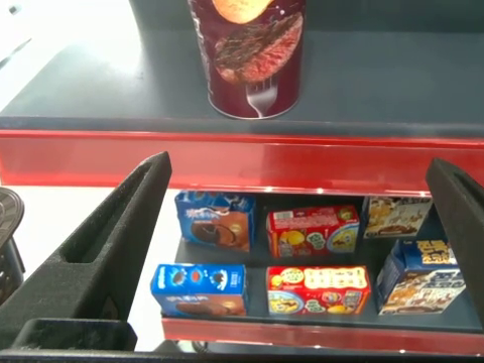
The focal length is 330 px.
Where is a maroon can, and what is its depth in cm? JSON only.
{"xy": [248, 29], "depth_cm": 17.2}
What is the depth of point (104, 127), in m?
0.219
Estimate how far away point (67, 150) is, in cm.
21.8
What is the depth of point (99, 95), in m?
0.239
